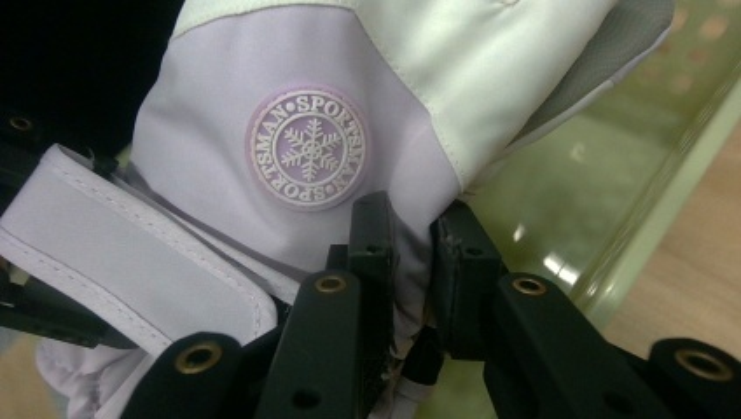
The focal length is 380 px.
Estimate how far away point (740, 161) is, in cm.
18.5
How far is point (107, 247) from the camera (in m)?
0.105
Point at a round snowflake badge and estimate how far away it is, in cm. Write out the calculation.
Pixel: (310, 147)
Edges: (249, 148), (366, 148)
Size in pixels = 366 - 249 = 117 px
Actual size ≈ 2.8 cm
Depth = focal length * actual size / size in pixels = 380 * 2.8 / 117 = 9.1 cm
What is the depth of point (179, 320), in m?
0.097
